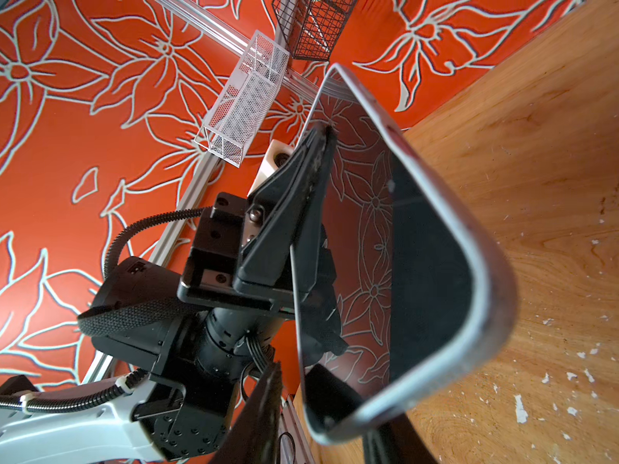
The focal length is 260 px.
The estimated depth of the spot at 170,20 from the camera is 68 cm.
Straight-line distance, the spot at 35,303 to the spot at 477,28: 99 cm.
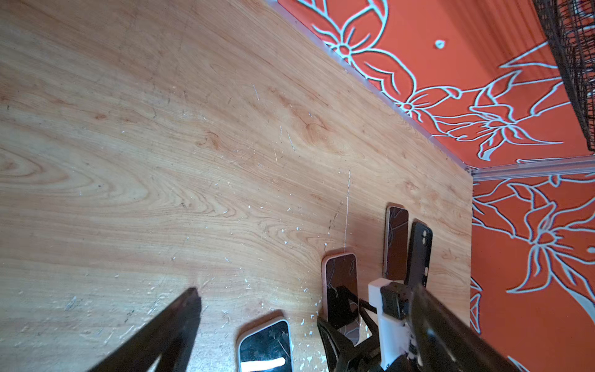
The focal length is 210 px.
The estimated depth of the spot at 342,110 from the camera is 42 cm.
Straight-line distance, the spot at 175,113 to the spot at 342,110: 29 cm.
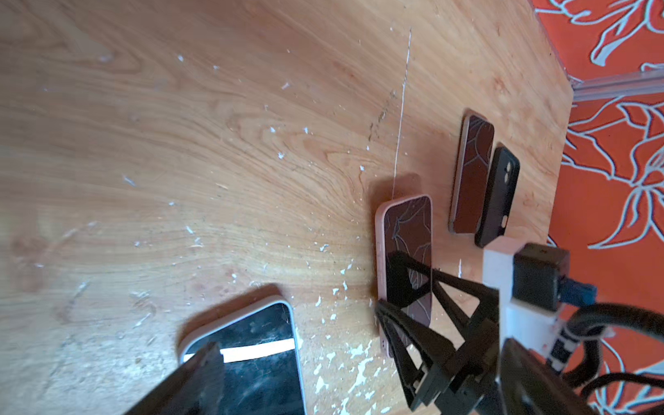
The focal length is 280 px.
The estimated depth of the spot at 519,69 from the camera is 42 cm.
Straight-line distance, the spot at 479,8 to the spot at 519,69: 15 cm.
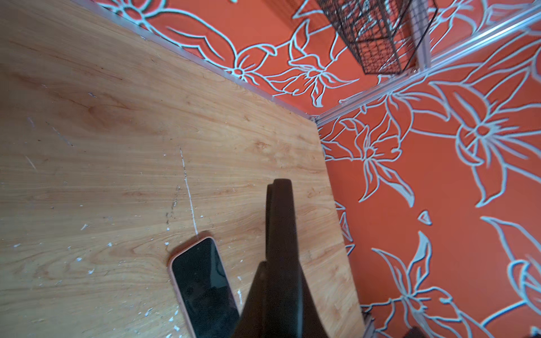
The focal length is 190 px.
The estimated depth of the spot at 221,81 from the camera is 45 cm.
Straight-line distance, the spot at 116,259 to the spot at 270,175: 32 cm.
